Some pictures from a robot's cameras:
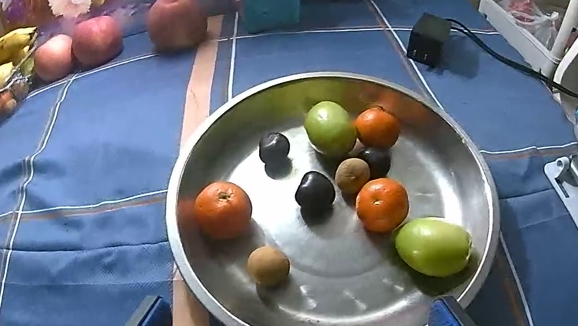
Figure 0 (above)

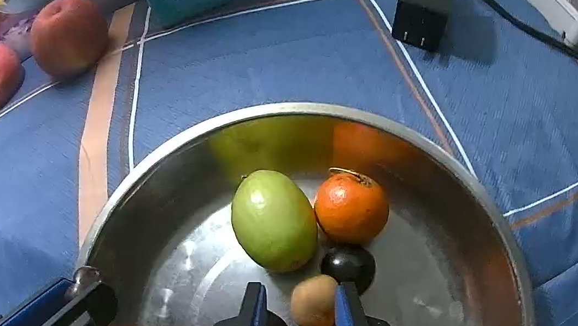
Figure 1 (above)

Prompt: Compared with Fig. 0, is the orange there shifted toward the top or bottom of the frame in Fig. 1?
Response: Bottom.

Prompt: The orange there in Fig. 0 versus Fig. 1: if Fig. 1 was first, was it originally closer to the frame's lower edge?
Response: Yes.

